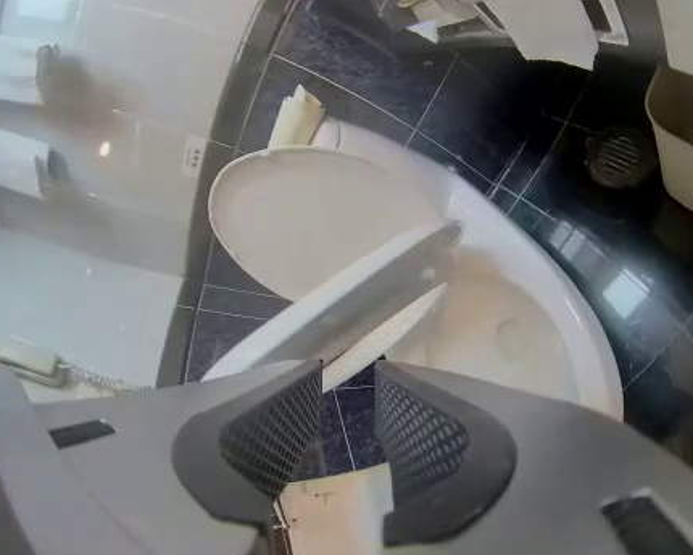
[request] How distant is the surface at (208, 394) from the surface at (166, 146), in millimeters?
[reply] Roughly 617 mm in a straight line.
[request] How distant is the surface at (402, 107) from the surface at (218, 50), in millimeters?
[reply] Roughly 444 mm in a straight line.
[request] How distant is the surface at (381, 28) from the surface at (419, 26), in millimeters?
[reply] Roughly 160 mm in a straight line.
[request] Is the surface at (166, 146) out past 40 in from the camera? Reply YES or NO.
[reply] NO
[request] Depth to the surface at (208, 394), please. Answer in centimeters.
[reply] Roughly 7.1 cm.
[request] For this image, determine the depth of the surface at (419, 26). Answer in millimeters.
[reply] Roughly 211 mm.
